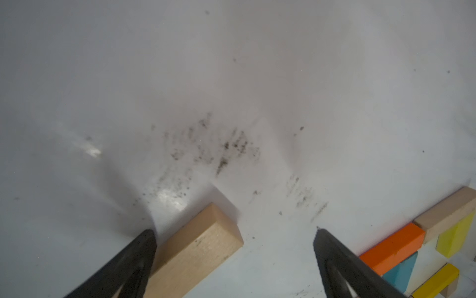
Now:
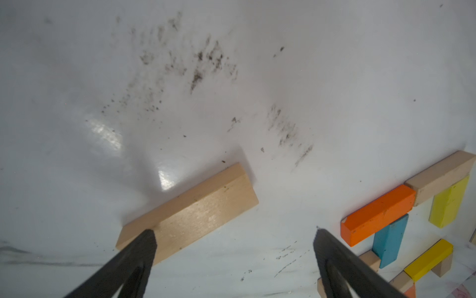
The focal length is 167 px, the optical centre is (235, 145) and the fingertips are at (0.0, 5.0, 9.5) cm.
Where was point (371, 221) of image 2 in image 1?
[382, 263]
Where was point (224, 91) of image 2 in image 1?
[247, 171]
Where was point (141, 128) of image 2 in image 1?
[169, 212]
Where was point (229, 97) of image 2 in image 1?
[251, 174]
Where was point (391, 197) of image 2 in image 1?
[401, 236]
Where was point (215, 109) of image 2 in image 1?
[238, 187]
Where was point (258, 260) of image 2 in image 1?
out of view
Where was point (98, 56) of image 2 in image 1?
[132, 160]
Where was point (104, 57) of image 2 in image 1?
[138, 159]
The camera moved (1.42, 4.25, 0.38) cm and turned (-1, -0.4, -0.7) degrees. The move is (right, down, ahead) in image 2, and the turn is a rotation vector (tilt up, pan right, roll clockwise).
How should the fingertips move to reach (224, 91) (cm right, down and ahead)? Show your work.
Match in image 1: (247, 171)
Lens distortion: small
Corrected for the turn = (247, 171) rotated by (1, 0.4, 0.7) degrees = (248, 168)
Shift in y = 168 - 91 = 77 px
Pixels from centre = 168 - 145 = 23 px
Depth = (focal length * move down - pixels from centre * move ahead) / shift = (167 * 4.25 - 23 * 0.38) / 77 = (709.75 - 8.74) / 77 = 701.01 / 77 = 9.1 cm
Right of the camera ~ -0.6 cm
Down from the camera ~ -2.7 cm
Offset = (right, down, depth) - fingertips = (-0.6, -2.7, 9.1) - (0.0, 5.0, 9.5) = (-0.6, -7.7, -0.4) cm
Is that point where the fingertips would close? no
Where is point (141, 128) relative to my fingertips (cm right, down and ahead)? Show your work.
Match in image 1: (169, 212)
Lens distortion: small
Corrected for the turn = (169, 212) rotated by (1, 0.4, 0.7) degrees = (170, 208)
Shift in y = 208 - 128 = 80 px
Pixels from centre = 208 - 145 = 63 px
Depth = (focal length * move down - pixels from centre * move ahead) / shift = (167 * 4.25 - 63 * 0.38) / 80 = (709.75 - 23.94) / 80 = 685.81 / 80 = 8.6 cm
Right of the camera = (x - centre x) * depth / focal length = (141 - 235) * 8.6 / 167 = -4.8 cm
Down from the camera = (y - centre y) * depth / focal length = (128 - 145) * 8.6 / 167 = -0.9 cm
Offset = (right, down, depth) - fingertips = (-4.8, -0.9, 8.6) - (0.0, 5.0, 9.5) = (-4.8, -5.9, -0.9) cm
Is that point where the fingertips would close? no
